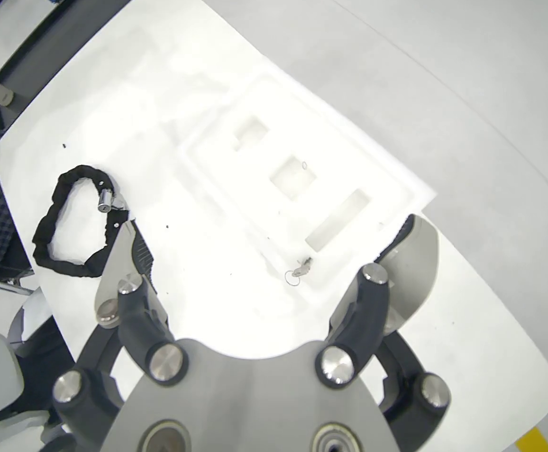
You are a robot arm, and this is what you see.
Relative to the camera, the spot at pixel (x=103, y=166) sits at a depth of three hundred ninety-one millimetres.
Relative to the camera, the key located at (x=302, y=266) sits at a depth of two hundred ninety-seven millimetres.
Relative to the camera, the spot at pixel (x=475, y=29) sits at a depth of eight hundred forty millimetres.
Relative to the camera, the spot at pixel (x=260, y=189) sits at a depth of three hundred twelve millimetres.
Relative to the camera, the spot at pixel (x=219, y=334) sits at a depth of three hundred forty-six millimetres.
Relative to the camera, the spot at pixel (x=444, y=150) sits at a depth of eight hundred forty-three millimetres.
